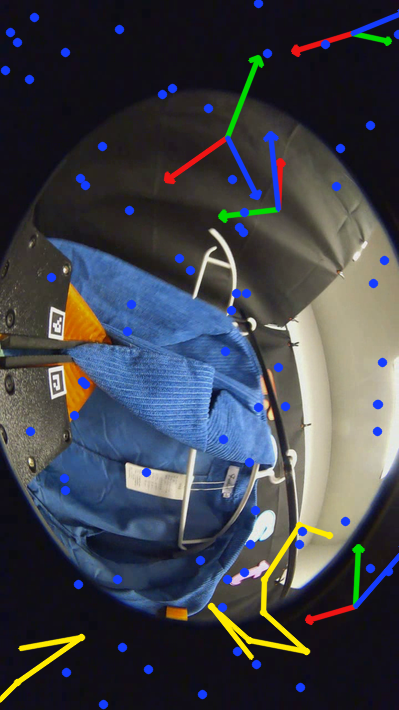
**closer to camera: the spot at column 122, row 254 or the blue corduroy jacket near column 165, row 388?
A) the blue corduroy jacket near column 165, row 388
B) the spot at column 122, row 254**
A

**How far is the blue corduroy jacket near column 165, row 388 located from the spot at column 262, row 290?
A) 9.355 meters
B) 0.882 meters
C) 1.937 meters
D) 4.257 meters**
B

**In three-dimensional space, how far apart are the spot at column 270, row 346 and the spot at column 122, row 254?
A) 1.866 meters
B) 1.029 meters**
B

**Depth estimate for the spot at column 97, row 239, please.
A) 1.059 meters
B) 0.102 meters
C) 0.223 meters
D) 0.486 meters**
D

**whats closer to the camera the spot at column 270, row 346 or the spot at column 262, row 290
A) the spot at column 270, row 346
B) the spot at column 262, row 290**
B

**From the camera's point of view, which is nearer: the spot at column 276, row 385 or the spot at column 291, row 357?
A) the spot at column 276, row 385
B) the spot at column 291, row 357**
A

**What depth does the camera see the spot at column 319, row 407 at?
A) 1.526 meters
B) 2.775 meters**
A

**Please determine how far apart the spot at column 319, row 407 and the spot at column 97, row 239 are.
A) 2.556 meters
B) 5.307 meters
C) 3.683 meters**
A

